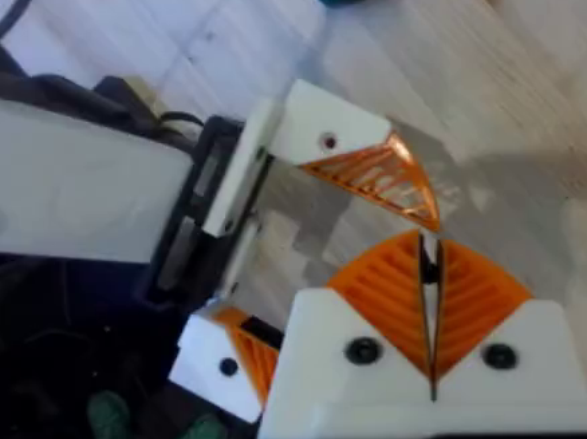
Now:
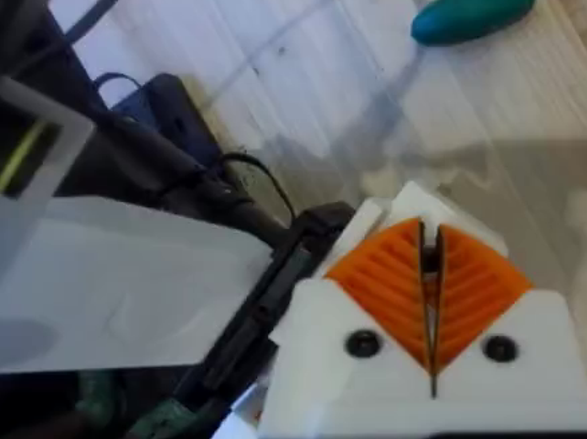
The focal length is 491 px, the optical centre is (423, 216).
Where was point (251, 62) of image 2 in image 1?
[184, 52]
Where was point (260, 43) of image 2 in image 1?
[189, 33]
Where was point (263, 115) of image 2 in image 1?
[203, 97]
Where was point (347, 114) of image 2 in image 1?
[277, 82]
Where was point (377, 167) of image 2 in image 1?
hidden
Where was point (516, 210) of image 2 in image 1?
[441, 139]
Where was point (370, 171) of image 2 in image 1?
hidden
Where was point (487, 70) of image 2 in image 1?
[391, 19]
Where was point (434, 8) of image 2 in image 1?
out of view
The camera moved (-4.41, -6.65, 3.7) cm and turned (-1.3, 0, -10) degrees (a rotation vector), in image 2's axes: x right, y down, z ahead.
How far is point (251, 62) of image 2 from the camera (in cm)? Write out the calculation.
Same point in image 1: (184, 52)
Lens distortion: small
With the camera's turn undone = (184, 52) rotated by (1.3, 0, 10) degrees = (215, 0)
Shift in y = 0 - 62 = -62 px
Pixels from centre = 0 - 216 = -216 px
Depth = (focal length * move down - pixels from centre * move ahead) / shift = (491 * (-6.65) - (-216) * 3.7) / (-62) = (-3265.15 - (-799.2)) / (-62) = -2465.95 / (-62) = 39.8 cm
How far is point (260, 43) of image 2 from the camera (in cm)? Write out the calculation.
Same point in image 1: (189, 33)
Lens distortion: small
With the camera's turn undone = (189, 33) rotated by (1.3, 0, 10) degrees = (223, -18)
Shift in y = -18 - 43 = -61 px
Pixels from centre = -18 - 216 = -234 px
Depth = (focal length * move down - pixels from centre * move ahead) / shift = (491 * (-6.65) - (-234) * 3.7) / (-61) = (-3265.15 - (-865.8)) / (-61) = -2399.35 / (-61) = 39.3 cm
